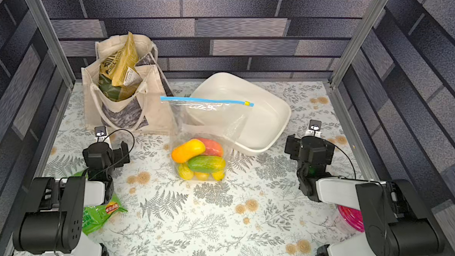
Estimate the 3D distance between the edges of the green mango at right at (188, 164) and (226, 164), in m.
0.119
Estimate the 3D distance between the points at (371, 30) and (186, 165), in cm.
85.2
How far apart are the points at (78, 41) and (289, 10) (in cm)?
82.5
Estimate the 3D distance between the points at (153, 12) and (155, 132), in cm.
44.6
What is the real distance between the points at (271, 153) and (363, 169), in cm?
32.9
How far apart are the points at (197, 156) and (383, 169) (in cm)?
65.8
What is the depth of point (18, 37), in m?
0.901
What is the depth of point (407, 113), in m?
0.857
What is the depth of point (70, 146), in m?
1.023
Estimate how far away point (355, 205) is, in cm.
54.9
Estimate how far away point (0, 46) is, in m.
0.811
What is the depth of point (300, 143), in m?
0.758
